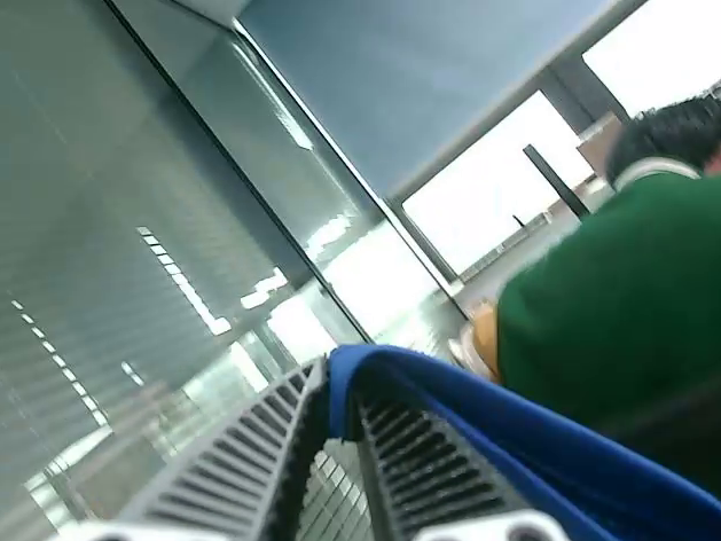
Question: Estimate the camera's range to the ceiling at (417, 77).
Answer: approx. 279 cm

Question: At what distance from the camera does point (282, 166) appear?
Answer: approx. 199 cm

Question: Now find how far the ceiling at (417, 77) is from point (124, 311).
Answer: approx. 228 cm

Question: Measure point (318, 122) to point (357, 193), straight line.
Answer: approx. 62 cm

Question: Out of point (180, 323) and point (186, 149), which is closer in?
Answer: point (180, 323)

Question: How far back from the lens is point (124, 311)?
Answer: approx. 94 cm

